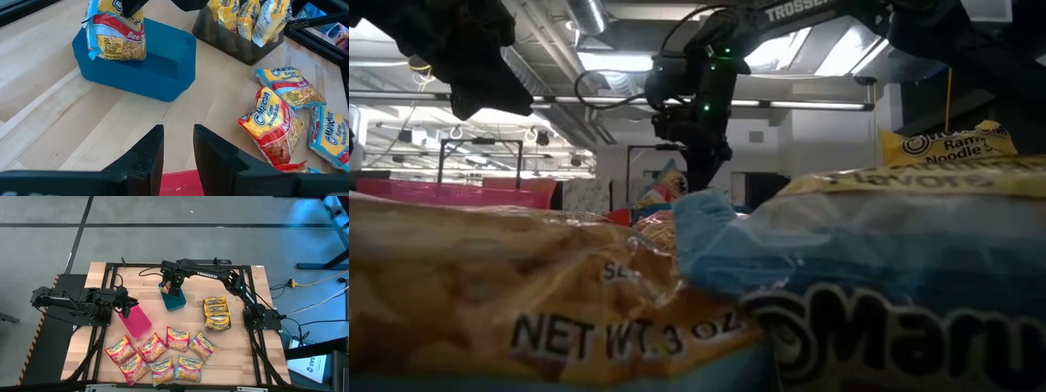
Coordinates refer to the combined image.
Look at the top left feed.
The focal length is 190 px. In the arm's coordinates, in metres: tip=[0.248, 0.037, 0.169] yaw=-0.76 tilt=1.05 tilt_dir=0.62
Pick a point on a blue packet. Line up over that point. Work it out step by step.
Blue packet: pixel (112, 33)
Going straight down, the gripper lands at: (123, 195)
Gap right in the image ≈ -0.055 m
Gap up in the image ≈ 0.186 m
Image right, in the arm's axes = (cos(yaw), sin(yaw)) = (cos(-0.76), sin(-0.76)) = (0.725, -0.689)
Image up, in the arm's axes = (-sin(yaw), cos(yaw)) = (0.689, 0.725)
Move = gap right · image right + gap up · image up = -0.055 · (0.725, -0.689) + 0.186 · (0.689, 0.725) = (0.088, 0.173) m
Target = tip + move = (0.248, 0.037) + (0.088, 0.173) = (0.336, 0.210) m
Length of the move = √(0.088² + 0.173²) = 0.194 m
Lined up before the move (within 0.02 m)? 0.194 ≥ 0.02, so no
